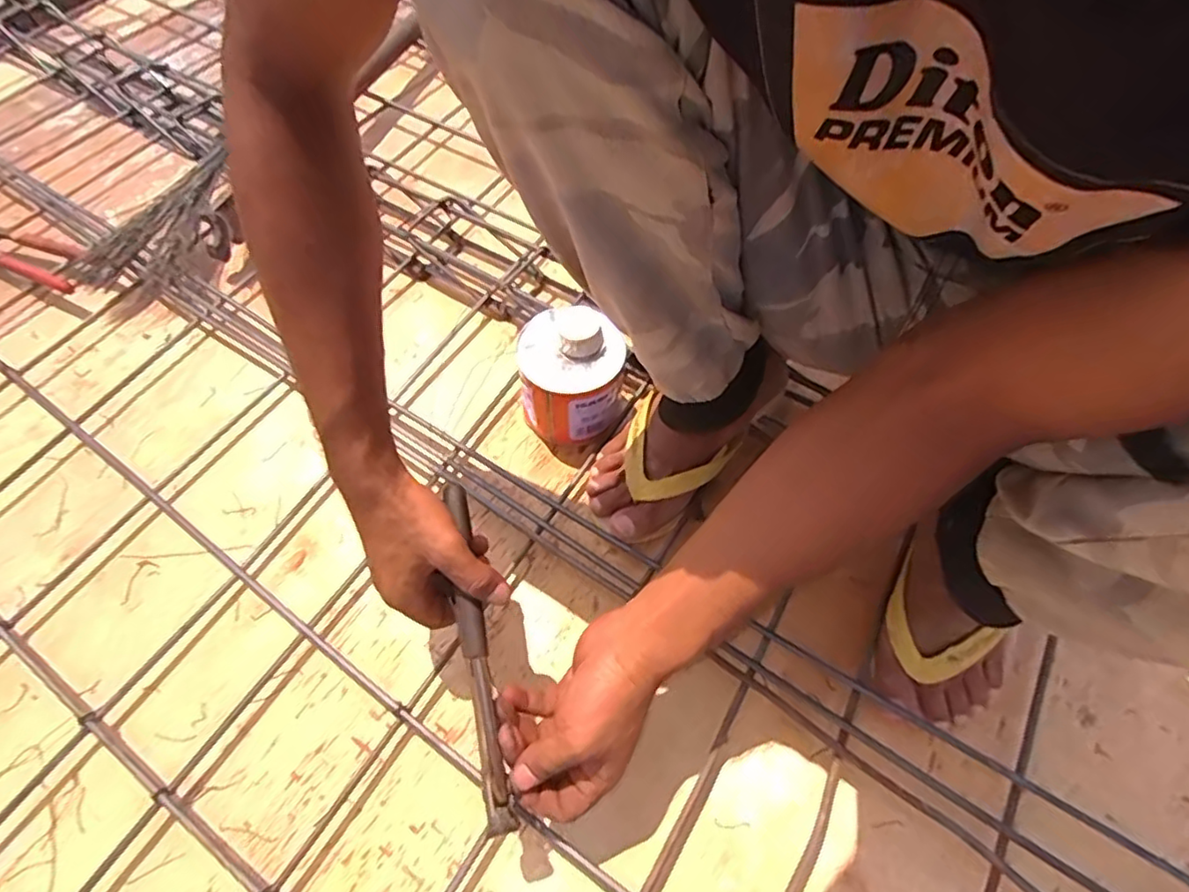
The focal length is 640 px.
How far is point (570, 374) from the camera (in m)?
0.559
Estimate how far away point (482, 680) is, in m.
0.421
